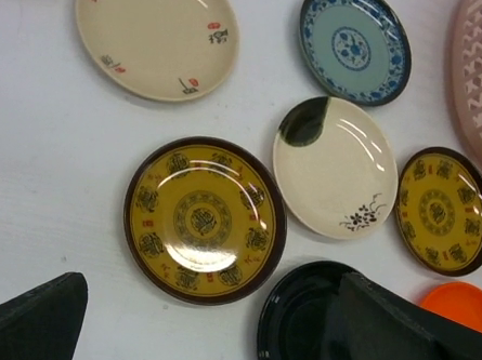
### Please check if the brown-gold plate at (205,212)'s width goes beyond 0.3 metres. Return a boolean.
false

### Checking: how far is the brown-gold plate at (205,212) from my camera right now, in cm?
38.0

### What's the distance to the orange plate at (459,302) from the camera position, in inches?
18.4

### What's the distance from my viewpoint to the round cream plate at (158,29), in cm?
38.8

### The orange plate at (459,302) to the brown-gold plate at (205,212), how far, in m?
0.308

